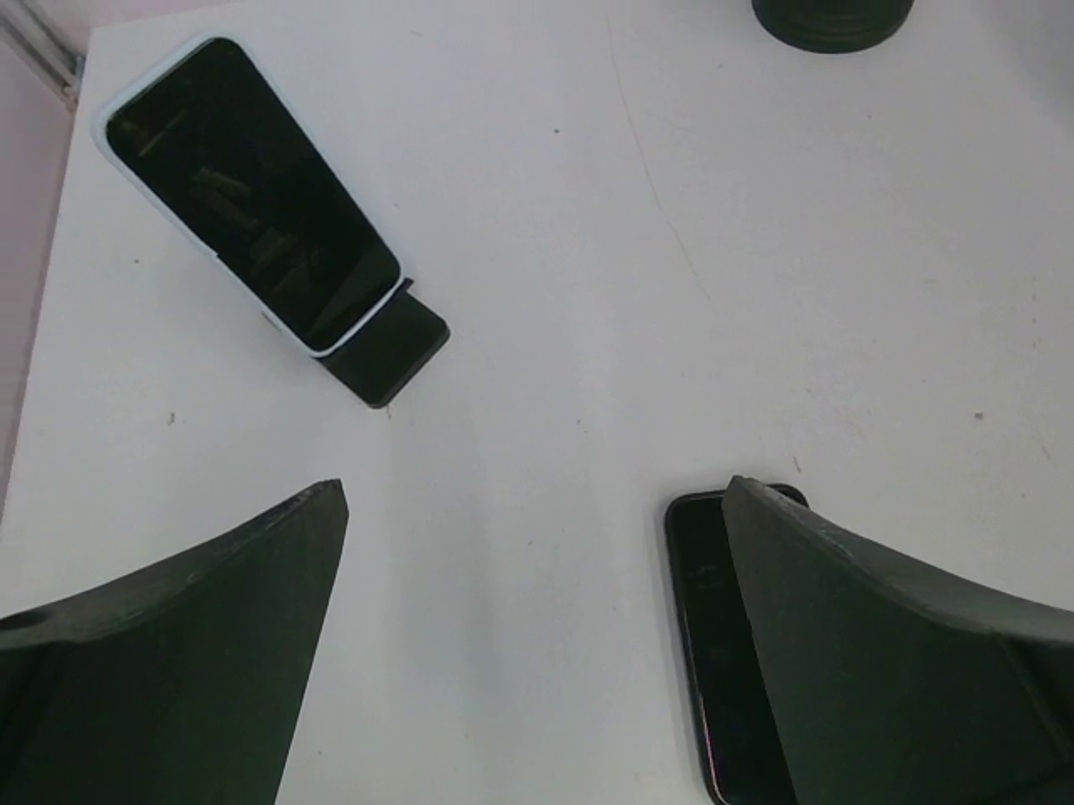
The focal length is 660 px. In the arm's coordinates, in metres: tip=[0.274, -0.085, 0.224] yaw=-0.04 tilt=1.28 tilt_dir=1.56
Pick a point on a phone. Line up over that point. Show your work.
Phone: pixel (203, 135)
Going straight down, the gripper lands at: (582, 597)
Gap right in the picture ~ -0.150 m
Gap up in the picture ~ 0.175 m
Picture right, in the arm's axes = (cos(yaw), sin(yaw)) = (cos(-0.04), sin(-0.04)) = (0.999, -0.040)
Picture up, in the arm's axes = (-sin(yaw), cos(yaw)) = (0.040, 0.999)
Move = gap right * picture right + gap up * picture up = -0.150 * (0.999, -0.040) + 0.175 * (0.040, 0.999) = (-0.143, 0.181) m
Goal = tip + move = (0.274, -0.085) + (-0.143, 0.181) = (0.131, 0.096) m
Length of the move = sqrt((-0.143)**2 + 0.181**2) = 0.231 m
Lined up to begin with (within 0.02 m)? 0.231 >= 0.02, so no
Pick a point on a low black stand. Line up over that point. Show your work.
Low black stand: pixel (390, 351)
Going straight down, the gripper lands at: (582, 597)
Gap right in the picture ~ -0.114 m
Gap up in the picture ~ 0.147 m
Picture right, in the arm's axes = (cos(yaw), sin(yaw)) = (cos(-0.04), sin(-0.04)) = (0.999, -0.040)
Picture up, in the arm's axes = (-sin(yaw), cos(yaw)) = (0.040, 0.999)
Move = gap right * picture right + gap up * picture up = -0.114 * (0.999, -0.040) + 0.147 * (0.040, 0.999) = (-0.108, 0.151) m
Goal = tip + move = (0.274, -0.085) + (-0.108, 0.151) = (0.166, 0.066) m
Length of the move = sqrt((-0.108)**2 + 0.151**2) = 0.186 m
Lined up to begin with (within 0.02 m)? 0.186 >= 0.02, so no
